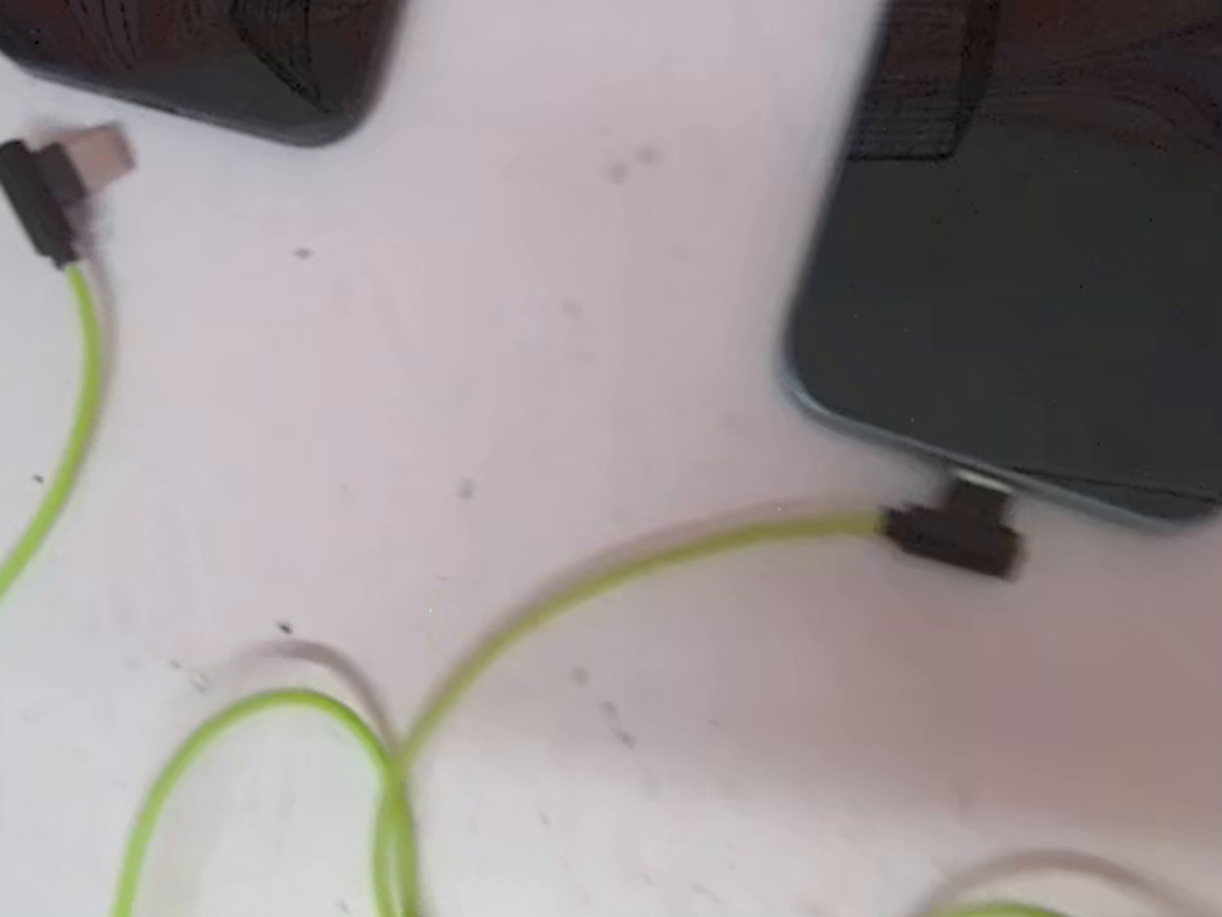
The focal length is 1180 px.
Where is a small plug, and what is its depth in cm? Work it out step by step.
Position in the image: (51, 179)
Opposite edges: (18, 216), (131, 149)
Size in the image = √((131 - 18)² + (216 - 149)²) = 131 px
Physical size ≈ 2.1 cm
Distance from the camera = focal length · physical size / size in the image = 1180 · 2.1 / 131 = 18.9 cm
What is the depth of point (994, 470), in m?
0.178
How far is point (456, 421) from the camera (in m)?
0.193
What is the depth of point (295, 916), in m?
0.187
